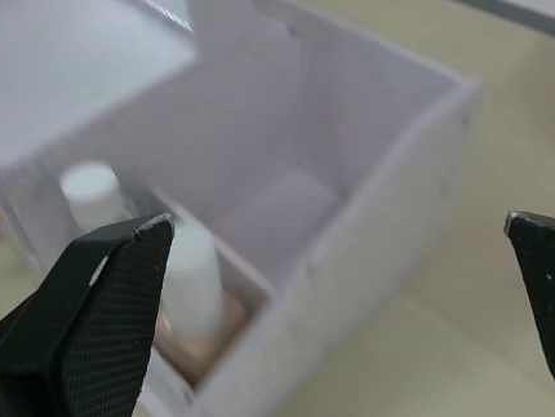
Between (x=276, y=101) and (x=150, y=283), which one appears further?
(x=276, y=101)

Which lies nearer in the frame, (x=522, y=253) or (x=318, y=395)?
(x=522, y=253)

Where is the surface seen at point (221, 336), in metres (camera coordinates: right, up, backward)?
(-0.022, -0.051, -0.209)

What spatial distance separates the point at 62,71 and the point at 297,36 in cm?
13.0

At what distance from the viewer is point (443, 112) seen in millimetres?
211

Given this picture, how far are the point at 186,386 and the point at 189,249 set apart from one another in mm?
61

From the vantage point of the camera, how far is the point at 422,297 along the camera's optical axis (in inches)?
12.24

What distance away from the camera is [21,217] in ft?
0.758

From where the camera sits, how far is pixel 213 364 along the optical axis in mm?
214

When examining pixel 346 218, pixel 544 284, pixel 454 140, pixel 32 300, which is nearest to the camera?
pixel 32 300

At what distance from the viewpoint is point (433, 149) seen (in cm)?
22.2

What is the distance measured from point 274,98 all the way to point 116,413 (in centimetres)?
24.7

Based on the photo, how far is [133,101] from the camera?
0.241m

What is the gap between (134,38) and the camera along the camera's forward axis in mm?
290

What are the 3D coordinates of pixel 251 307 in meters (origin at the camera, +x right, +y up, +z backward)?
(-0.011, -0.043, -0.225)

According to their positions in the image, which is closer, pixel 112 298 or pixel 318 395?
pixel 112 298

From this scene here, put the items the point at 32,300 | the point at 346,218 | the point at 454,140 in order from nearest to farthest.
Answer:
1. the point at 32,300
2. the point at 346,218
3. the point at 454,140

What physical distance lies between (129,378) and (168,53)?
0.228 m

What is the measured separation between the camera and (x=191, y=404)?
0.195 meters

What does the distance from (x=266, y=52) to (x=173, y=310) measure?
15.3 centimetres

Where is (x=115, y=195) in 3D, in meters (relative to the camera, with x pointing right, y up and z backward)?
(-0.069, 0.006, -0.221)

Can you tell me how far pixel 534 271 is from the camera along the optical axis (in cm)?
9.1

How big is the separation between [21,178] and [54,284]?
0.171 m
